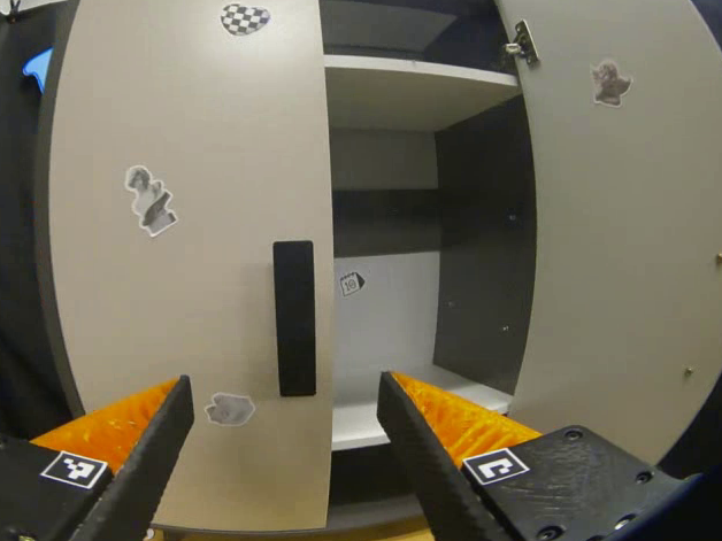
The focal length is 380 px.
[INFO] point (517, 293) depth beyond point (597, 323): 132 mm
[INFO] front-most of point (452, 433), point (445, 253): point (452, 433)
[INFO] point (444, 485)/point (237, 237) farther from lens: point (237, 237)
[INFO] point (256, 52) z distance from camera: 257 mm
